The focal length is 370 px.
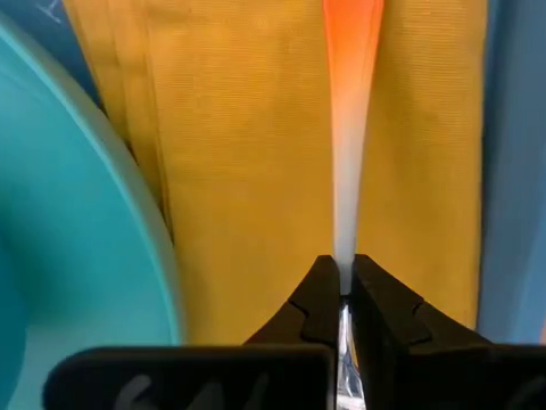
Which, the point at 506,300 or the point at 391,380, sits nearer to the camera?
the point at 391,380

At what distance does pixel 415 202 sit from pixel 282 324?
0.231 ft

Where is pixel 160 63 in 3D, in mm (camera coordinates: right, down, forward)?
(-35, -45, 120)

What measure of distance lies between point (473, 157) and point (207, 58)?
0.284 feet

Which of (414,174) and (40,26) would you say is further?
(40,26)

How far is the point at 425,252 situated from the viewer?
0.120 m

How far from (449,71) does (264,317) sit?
11.0 cm

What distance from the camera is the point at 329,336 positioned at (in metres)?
0.060

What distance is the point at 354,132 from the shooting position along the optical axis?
0.323ft

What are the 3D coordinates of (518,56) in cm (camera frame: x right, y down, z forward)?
(6.3, -3.8, 8.9)

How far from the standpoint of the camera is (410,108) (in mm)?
105

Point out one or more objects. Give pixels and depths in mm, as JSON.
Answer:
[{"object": "orange-handled utensil", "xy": [350, 136], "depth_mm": 99}]

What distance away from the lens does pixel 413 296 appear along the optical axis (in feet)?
0.246

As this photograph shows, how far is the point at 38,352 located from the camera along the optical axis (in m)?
0.167

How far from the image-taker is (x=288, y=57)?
0.111 meters

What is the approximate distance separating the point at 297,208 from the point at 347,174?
33mm

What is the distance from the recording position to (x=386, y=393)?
0.066 meters

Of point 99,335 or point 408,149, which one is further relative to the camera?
point 99,335
